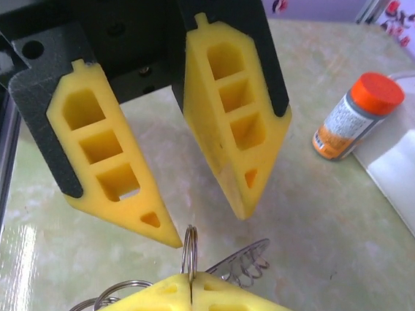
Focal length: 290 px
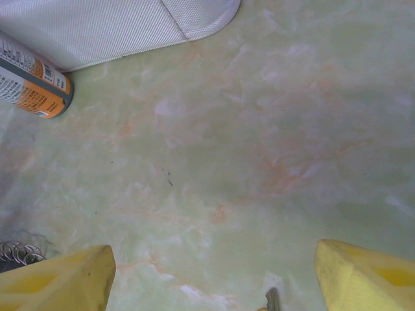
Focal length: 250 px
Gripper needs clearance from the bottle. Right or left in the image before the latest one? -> Left.
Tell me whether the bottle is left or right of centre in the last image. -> Left.
